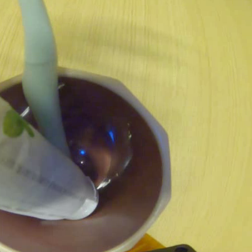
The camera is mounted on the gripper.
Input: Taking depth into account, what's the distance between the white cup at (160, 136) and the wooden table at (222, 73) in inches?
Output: 7.6
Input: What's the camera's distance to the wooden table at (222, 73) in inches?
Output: 8.5
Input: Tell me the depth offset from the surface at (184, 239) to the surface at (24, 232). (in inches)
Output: -4.9
